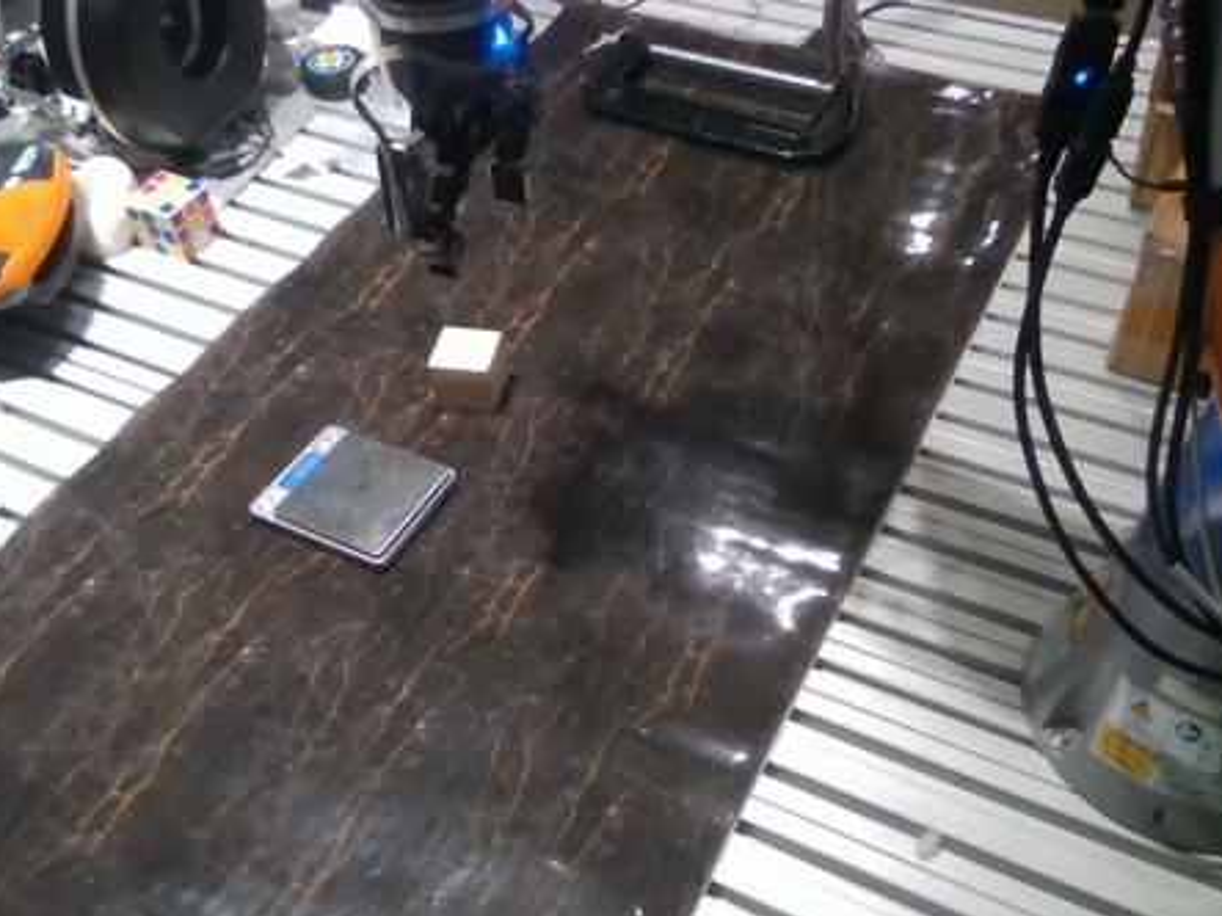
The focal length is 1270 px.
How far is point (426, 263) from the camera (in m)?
0.805
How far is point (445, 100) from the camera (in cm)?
73.1
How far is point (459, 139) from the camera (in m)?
0.764
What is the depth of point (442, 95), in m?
0.729
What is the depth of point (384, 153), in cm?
73.4
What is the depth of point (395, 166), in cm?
73.7
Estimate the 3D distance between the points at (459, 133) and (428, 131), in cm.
2.4
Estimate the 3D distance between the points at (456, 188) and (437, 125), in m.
0.042
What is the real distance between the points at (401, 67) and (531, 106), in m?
0.124
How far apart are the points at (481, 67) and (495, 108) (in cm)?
5.4
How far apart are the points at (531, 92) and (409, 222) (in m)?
0.132
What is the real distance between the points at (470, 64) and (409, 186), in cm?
7.7
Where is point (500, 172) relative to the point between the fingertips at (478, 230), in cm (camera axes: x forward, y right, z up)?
1.3, 1.3, 4.2
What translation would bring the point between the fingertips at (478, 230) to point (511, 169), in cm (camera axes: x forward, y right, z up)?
0.7, 2.1, 4.2
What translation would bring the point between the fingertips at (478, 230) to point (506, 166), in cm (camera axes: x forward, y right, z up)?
0.7, 1.8, 4.4
